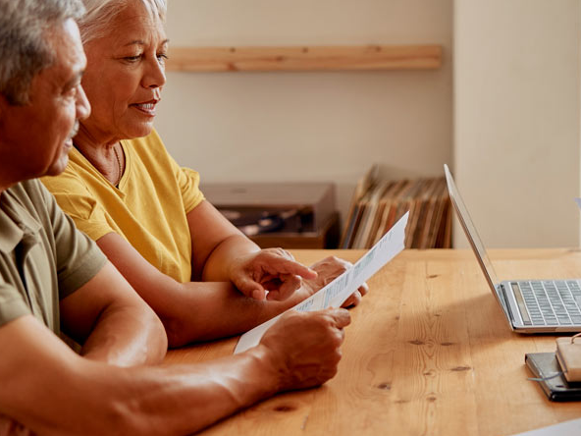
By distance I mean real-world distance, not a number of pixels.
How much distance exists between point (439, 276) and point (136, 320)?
73 centimetres

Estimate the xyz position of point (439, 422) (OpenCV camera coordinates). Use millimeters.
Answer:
(177, 244, 1193)

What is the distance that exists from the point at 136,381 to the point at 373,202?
242cm

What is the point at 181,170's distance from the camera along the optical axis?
2.09m

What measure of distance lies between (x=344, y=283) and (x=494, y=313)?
0.28 m

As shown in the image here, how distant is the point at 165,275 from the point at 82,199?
0.18 m

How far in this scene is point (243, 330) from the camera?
65.6 inches

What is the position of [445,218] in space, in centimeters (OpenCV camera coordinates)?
(54, 0, 351)

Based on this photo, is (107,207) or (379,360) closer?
(379,360)

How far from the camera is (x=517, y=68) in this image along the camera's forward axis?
333 cm

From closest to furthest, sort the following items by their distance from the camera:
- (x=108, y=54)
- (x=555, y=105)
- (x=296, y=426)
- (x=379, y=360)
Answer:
(x=296, y=426) → (x=379, y=360) → (x=108, y=54) → (x=555, y=105)

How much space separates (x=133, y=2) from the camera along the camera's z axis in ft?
5.86

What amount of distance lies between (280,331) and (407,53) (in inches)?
98.6

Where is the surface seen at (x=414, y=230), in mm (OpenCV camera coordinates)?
(431, 42, 3507)

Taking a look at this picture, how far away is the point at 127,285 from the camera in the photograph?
1566 millimetres

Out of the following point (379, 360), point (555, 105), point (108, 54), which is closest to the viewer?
point (379, 360)

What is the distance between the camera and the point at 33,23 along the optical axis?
1221 millimetres

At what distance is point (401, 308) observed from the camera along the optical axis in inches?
69.5

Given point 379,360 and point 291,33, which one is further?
point 291,33

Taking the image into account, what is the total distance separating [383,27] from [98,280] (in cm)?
249

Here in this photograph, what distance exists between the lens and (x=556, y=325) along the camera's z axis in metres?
1.55

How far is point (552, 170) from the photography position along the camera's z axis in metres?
3.35

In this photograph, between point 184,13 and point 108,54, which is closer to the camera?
point 108,54
